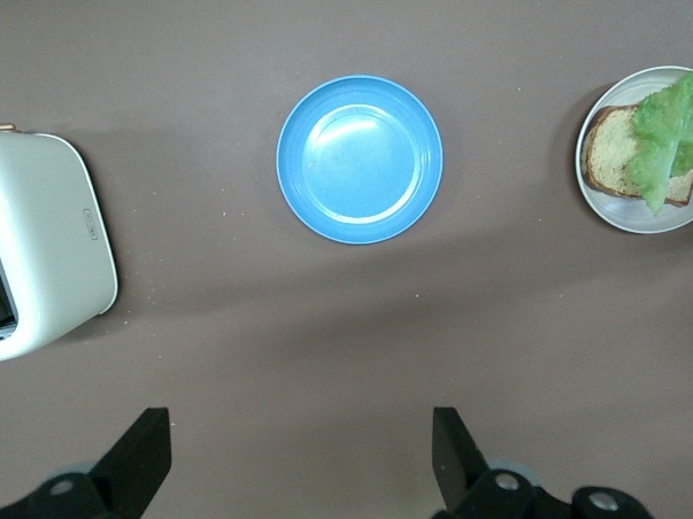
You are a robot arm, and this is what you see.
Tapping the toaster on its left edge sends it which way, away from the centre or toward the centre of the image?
Toward the centre
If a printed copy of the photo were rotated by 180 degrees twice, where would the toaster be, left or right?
Left
